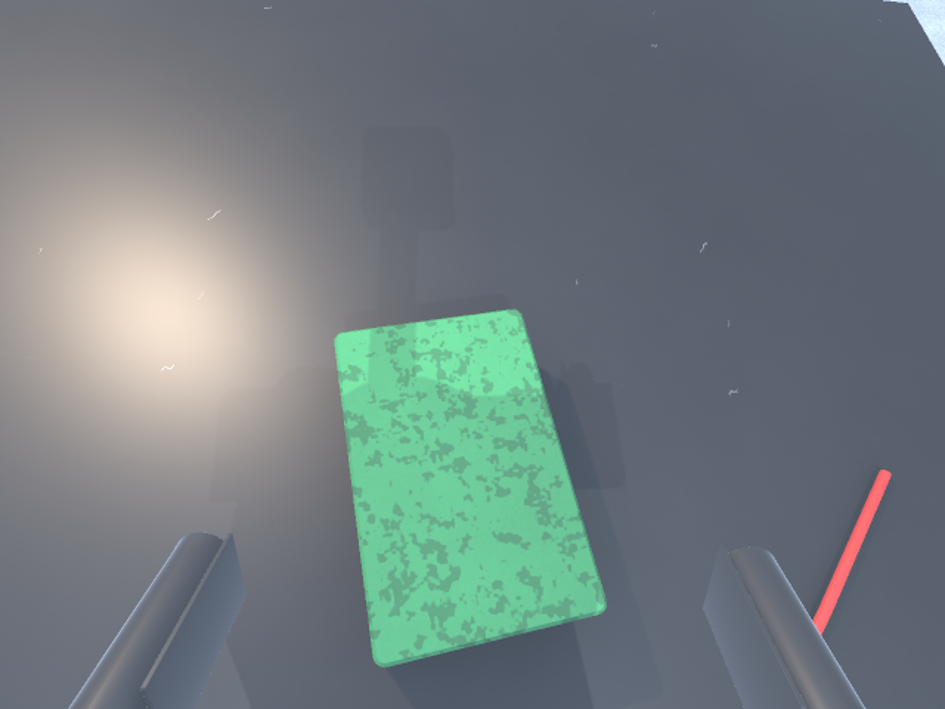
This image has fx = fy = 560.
Self-check: in my camera frame, up or down to aim at the surface at column 431, row 167? Answer: up
What's the fingertip-to-target distance if the target is the sponge in centimetres? Answer: 6.6 cm
Is the tool tip closer to the surface at column 839, row 389 or the surface at column 634, row 330? Answer: the surface at column 634, row 330
How far away does the surface at column 431, row 167 sit from the point where this was shot in centimetres? Answer: 27.4 cm
Check whether the surface at column 431, row 167 lies right of the TCP. Answer: nope
